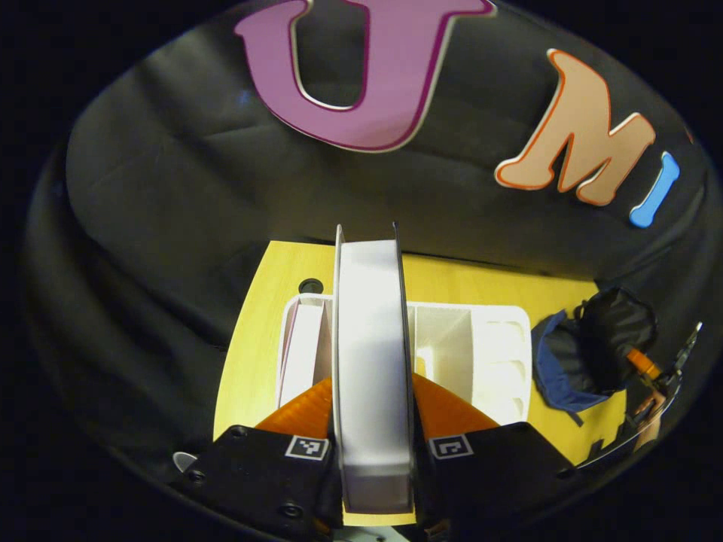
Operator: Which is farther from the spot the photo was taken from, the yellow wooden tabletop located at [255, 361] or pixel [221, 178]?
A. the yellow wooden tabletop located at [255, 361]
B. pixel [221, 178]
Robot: A. the yellow wooden tabletop located at [255, 361]
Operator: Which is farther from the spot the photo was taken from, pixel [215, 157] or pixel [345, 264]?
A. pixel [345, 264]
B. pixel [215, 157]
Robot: B. pixel [215, 157]
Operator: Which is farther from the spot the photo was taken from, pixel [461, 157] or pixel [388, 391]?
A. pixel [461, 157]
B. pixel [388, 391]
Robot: A. pixel [461, 157]
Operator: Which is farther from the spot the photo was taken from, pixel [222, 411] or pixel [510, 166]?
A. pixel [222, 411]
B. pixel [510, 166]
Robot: A. pixel [222, 411]
